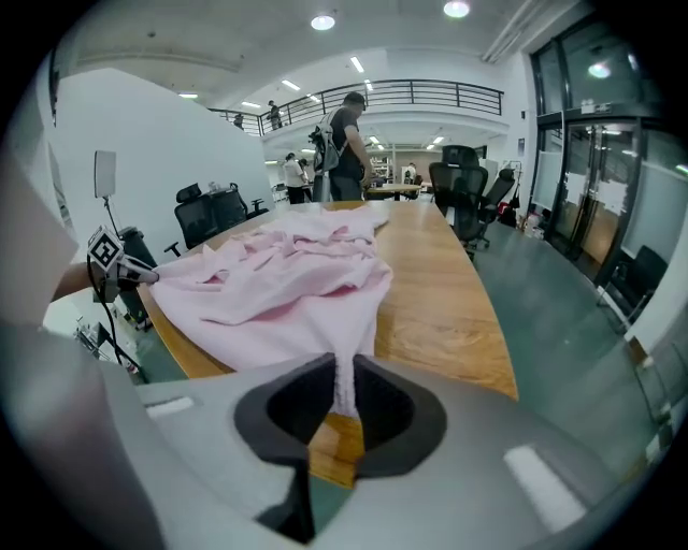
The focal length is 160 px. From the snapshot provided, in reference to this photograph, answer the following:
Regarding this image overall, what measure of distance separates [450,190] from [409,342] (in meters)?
1.493

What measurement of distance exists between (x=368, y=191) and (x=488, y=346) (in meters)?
1.714

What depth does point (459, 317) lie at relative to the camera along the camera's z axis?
187 millimetres

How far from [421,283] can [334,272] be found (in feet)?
0.504

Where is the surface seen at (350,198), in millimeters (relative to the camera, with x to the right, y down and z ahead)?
(50, -721, 1432)

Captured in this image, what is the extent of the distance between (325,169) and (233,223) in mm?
1805

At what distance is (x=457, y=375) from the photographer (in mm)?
130

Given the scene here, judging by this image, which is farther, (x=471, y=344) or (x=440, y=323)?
(x=440, y=323)

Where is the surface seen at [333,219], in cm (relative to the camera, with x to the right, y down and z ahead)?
(-3.3, -15.6, 44.0)

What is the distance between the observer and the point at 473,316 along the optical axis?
184 millimetres

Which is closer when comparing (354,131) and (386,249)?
(386,249)

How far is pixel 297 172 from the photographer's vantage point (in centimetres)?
341.2

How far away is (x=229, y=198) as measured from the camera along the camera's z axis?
2012 mm

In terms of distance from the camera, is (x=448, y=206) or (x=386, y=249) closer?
(x=386, y=249)

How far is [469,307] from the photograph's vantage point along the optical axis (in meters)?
0.197

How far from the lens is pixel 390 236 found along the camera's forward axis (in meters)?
0.420

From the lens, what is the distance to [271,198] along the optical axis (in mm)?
3754

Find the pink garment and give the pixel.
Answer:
(281, 285)
